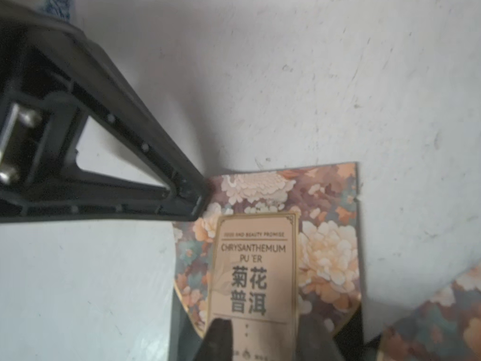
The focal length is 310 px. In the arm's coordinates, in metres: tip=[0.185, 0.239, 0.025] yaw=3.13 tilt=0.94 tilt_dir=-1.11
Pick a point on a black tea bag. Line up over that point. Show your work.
Black tea bag: pixel (264, 266)
Spot straight below the gripper: (270, 319)
Offset right in the image ≈ -0.001 m
Offset up in the image ≈ 0.016 m
Image right, in the arm's axes = (cos(yaw), sin(yaw)) = (cos(3.13), sin(3.13)) = (-1.000, 0.012)
Image up, in the arm's axes = (-sin(yaw), cos(yaw)) = (-0.012, -1.000)
Move = offset right × image right + offset up × image up = -0.001 × (-1.000, 0.012) + 0.016 × (-0.012, -1.000) = (0.001, -0.016) m
Goal = tip + move = (0.185, 0.239) + (0.001, -0.016) = (0.186, 0.223) m
Distance to move = √(0.001² + (-0.016)²) = 0.016 m
Lined up before moving (within 0.02 m)? 0.016 < 0.02, so yes
